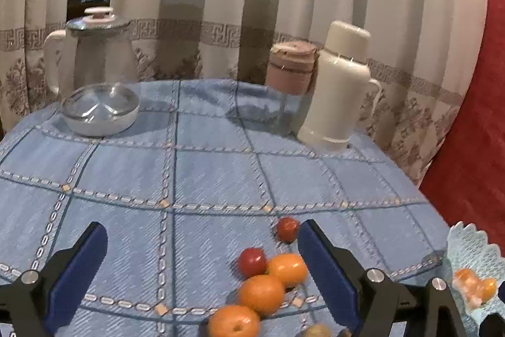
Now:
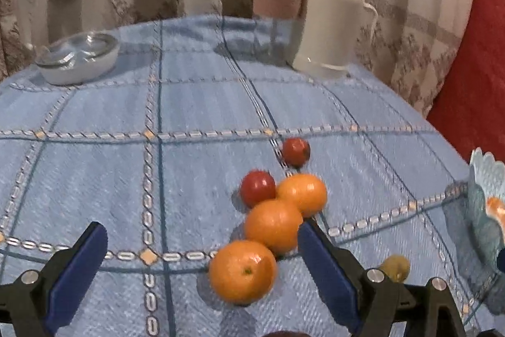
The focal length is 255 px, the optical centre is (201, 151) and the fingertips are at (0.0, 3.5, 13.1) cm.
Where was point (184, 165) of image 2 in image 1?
[193, 235]
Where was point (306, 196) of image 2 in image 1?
[290, 272]
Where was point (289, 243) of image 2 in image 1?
[272, 309]
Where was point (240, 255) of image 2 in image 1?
[233, 315]
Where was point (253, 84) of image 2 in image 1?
[259, 158]
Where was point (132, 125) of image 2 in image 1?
[150, 191]
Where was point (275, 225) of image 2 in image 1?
[262, 295]
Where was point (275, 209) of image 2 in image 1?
[263, 281]
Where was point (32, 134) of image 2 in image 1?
[58, 186]
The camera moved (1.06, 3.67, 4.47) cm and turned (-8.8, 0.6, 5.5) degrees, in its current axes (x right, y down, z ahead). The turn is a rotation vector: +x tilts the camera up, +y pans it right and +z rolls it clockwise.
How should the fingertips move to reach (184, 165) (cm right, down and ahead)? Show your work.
Same point in image 1: (193, 235)
Lens distortion: too large to triangulate
Estimated depth ≈ 22.9 cm
Right of the camera = (x − centre x) × depth / focal length = (184 − 201) × 22.9 / 255 = -1.5 cm
Down from the camera = (y − centre y) × depth / focal length = (165 − 151) × 22.9 / 255 = 1.3 cm
From the fingertips = (right, down, depth) − fingertips = (-1.5, 1.3, 22.9) − (0.0, 3.5, 13.1) = (-1.5, -2.2, 9.8) cm
Between the fingers? no
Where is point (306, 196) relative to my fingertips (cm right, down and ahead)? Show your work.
Same point in image 1: (290, 272)
Lens distortion: too large to triangulate
Estimated depth ≈ 17.0 cm
Right of the camera ≈ 7.5 cm
Down from the camera ≈ 3.2 cm
From the fingertips = (right, down, depth) − fingertips = (7.5, 3.2, 17.0) − (0.0, 3.5, 13.1) = (7.5, -0.3, 3.9) cm
Between the fingers? no
